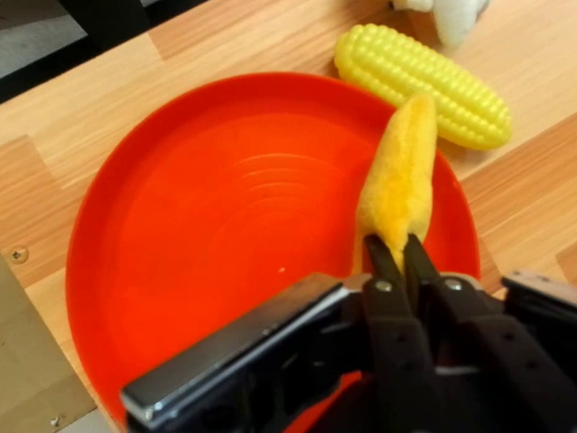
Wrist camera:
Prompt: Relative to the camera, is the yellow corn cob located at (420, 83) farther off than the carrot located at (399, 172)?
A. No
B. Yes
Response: B. Yes

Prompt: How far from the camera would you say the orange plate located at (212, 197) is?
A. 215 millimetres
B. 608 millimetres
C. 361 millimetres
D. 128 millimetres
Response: A. 215 millimetres

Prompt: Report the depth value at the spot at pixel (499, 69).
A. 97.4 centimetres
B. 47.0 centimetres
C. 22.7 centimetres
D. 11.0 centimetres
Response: C. 22.7 centimetres

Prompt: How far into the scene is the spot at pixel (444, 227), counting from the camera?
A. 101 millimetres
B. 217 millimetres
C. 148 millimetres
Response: B. 217 millimetres

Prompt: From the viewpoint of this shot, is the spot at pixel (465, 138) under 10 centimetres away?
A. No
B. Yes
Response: A. No

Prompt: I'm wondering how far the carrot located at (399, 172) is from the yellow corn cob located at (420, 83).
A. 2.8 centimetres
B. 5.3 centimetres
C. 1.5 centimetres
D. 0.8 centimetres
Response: B. 5.3 centimetres

